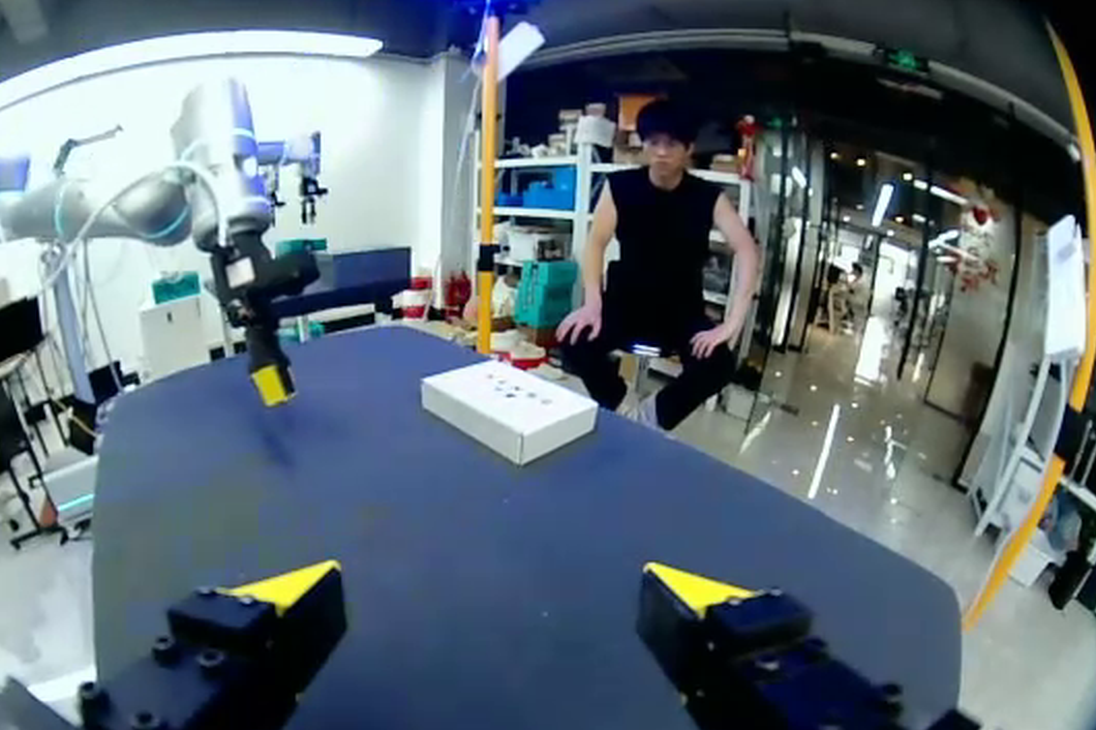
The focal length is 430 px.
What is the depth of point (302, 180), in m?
1.396
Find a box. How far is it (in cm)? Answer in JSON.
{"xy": [509, 408], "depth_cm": 53.6}
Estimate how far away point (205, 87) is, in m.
0.334
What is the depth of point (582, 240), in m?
2.817
